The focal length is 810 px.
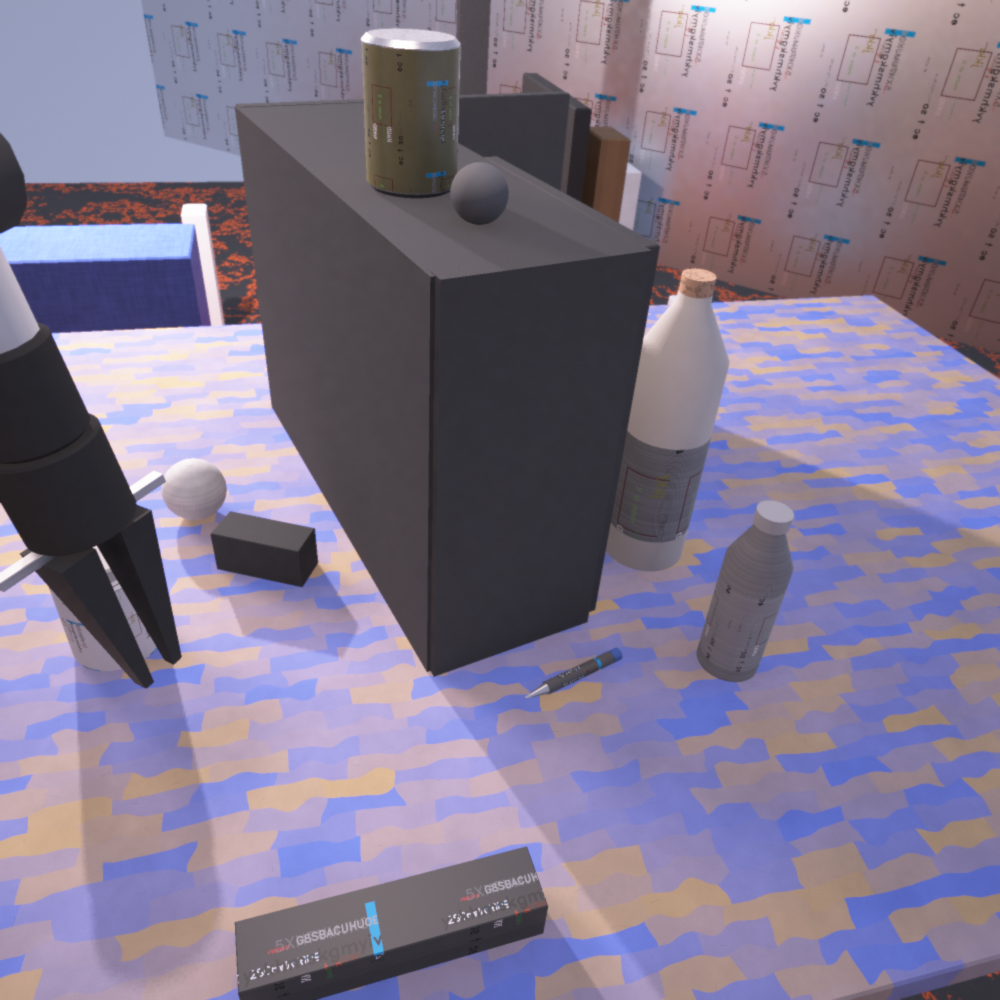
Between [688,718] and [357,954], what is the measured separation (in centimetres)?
34.2

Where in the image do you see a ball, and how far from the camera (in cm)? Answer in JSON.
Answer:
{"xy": [194, 489], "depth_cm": 85.2}

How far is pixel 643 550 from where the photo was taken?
2.803ft

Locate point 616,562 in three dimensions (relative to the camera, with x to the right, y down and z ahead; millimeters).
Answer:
(126, 68, 879)

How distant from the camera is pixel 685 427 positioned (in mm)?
764

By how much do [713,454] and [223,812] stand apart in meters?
0.73

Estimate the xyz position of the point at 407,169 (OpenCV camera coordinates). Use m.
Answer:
(-0.072, -0.257, 0.632)

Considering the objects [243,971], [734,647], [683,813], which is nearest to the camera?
[243,971]

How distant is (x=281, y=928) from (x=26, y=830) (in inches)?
8.90

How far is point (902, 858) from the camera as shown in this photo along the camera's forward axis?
0.62 meters

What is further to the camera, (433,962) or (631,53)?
(631,53)

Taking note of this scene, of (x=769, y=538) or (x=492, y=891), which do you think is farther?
(x=769, y=538)

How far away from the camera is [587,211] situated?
2.128 ft

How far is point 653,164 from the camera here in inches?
151.38

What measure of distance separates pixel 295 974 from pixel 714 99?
12.606ft

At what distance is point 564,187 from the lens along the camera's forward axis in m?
1.88

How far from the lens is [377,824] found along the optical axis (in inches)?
24.25

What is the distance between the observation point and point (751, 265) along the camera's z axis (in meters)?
3.83
